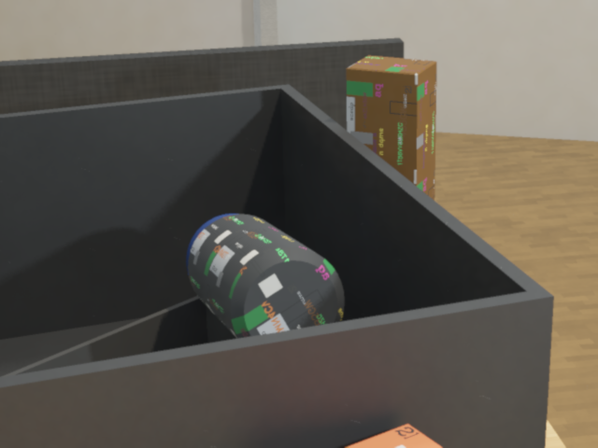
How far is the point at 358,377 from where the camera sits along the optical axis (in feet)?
1.669

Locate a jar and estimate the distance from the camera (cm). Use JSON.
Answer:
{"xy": [261, 277], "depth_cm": 63.2}

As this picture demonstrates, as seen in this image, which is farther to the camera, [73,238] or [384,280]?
[73,238]

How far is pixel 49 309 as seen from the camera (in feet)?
2.875

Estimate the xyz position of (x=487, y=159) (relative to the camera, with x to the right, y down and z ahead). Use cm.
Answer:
(58.0, -20.0, 366.5)

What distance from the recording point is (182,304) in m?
0.772

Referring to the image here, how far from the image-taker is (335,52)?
43.62 inches

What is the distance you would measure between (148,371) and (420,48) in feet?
11.382

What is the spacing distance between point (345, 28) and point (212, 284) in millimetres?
3305

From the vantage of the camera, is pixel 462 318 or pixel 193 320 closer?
pixel 462 318

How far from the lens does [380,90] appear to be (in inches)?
30.18

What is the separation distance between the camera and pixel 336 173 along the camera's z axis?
0.772m

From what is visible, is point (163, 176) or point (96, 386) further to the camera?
point (163, 176)

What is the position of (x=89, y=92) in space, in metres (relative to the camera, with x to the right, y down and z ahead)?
(-0.192, -0.120, 1.087)

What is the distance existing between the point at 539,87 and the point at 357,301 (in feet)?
10.344

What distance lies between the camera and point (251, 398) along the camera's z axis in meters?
0.496

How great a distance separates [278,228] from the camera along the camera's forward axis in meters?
0.910

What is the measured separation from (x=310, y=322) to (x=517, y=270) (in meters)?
0.136
